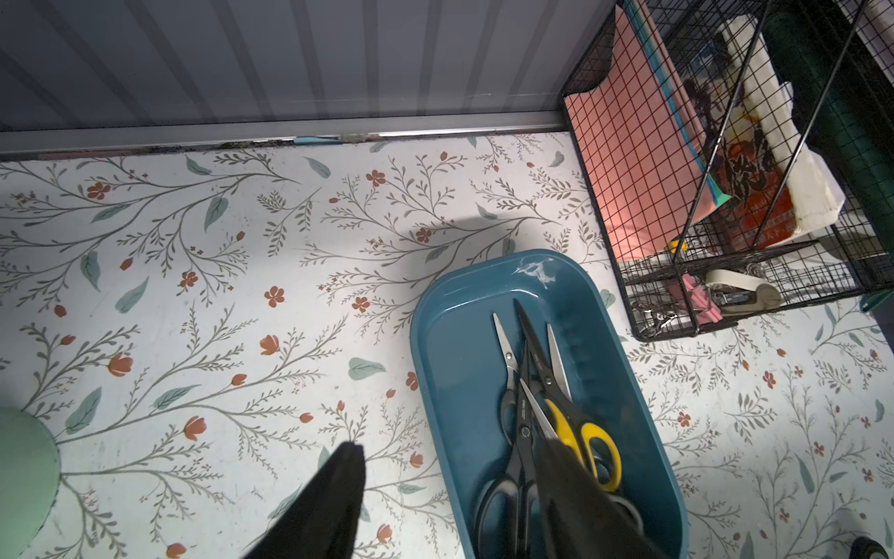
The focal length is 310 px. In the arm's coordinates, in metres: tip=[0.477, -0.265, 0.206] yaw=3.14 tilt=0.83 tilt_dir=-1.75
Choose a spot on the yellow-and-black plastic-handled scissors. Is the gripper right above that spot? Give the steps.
Yellow-and-black plastic-handled scissors: pixel (575, 429)
Where the gripper would land: (406, 419)
Offset right in the picture ~ 0.143 m
Offset up in the picture ~ -0.009 m
Picture right, in the arm's axes = (cos(yaw), sin(yaw)) = (cos(3.14), sin(3.14)) = (-1.000, 0.002)
Picture up, in the arm's axes = (-sin(yaw), cos(yaw)) = (-0.002, -1.000)
Move = offset right * picture right + offset up * picture up = 0.143 * (-1.000, 0.002) + (-0.009) * (-0.002, -1.000) = (-0.143, 0.009) m
New position = tip + move = (0.477, -0.265) + (-0.143, 0.009) = (0.334, -0.256) m
Distance to move = sqrt((-0.143)**2 + 0.009**2) = 0.143 m
Lined up (within 0.02 m)? 0.143 >= 0.02, so no
